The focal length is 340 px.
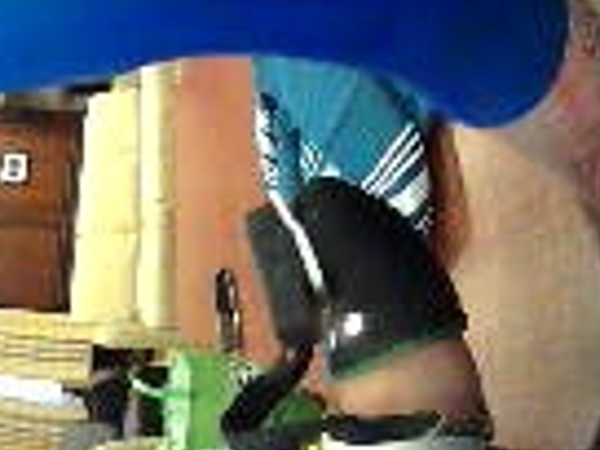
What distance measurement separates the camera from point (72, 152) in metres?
2.899

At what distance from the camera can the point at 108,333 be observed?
1.151m

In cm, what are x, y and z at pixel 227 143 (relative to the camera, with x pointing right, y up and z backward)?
(-12.5, 14.8, -62.0)

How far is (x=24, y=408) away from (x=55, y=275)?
4.495 feet

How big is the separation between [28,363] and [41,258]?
1058 mm

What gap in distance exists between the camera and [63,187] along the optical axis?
110.09 inches

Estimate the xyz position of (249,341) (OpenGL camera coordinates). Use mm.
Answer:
(-63, -170, -509)

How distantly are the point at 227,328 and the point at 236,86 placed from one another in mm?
409

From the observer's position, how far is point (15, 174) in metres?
2.545

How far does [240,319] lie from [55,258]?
9.895ft

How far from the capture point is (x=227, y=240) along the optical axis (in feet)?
1.993

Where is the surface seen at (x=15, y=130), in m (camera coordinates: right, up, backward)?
(-2.847, 0.990, -2.605)

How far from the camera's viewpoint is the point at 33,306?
98.47 inches

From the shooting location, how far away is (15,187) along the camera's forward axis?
99.71 inches

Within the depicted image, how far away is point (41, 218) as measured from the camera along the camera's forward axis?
104.06 inches

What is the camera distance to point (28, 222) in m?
2.568
